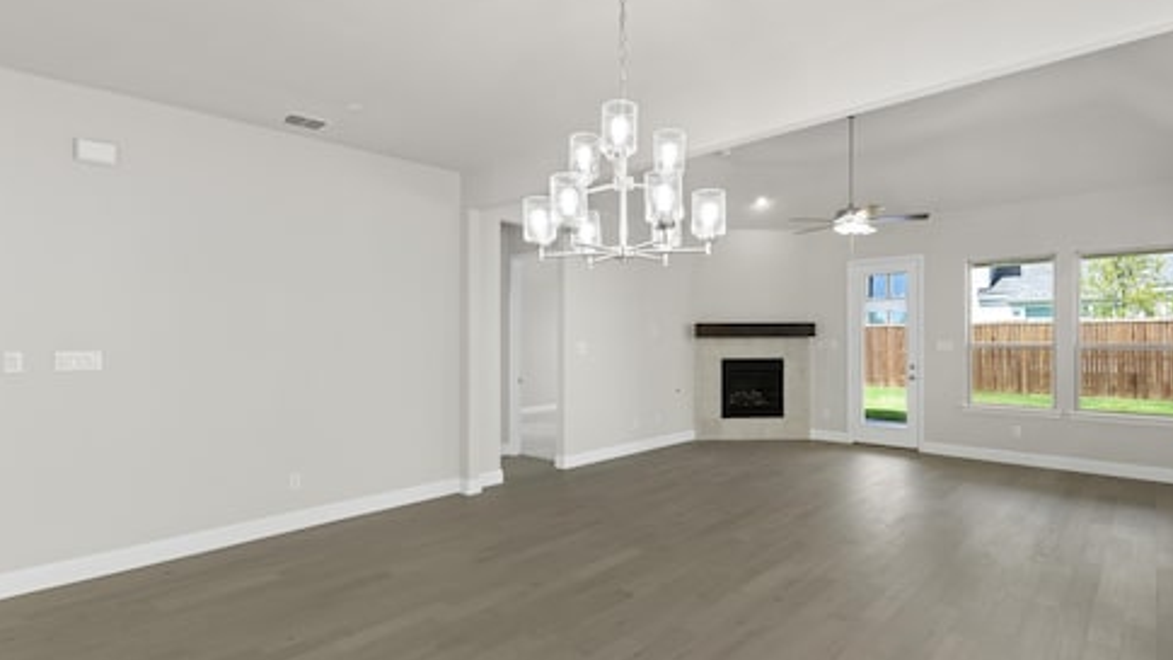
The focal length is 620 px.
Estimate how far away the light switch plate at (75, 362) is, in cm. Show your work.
Opposite edges: (54, 361), (103, 361)
Actual size ≈ 30.2 cm
Apparent size = 103 − 54 = 49 px
Distance from the camera = focal length × actual size / apparent size = 620 × 30.2 / 49 = 382.1 cm
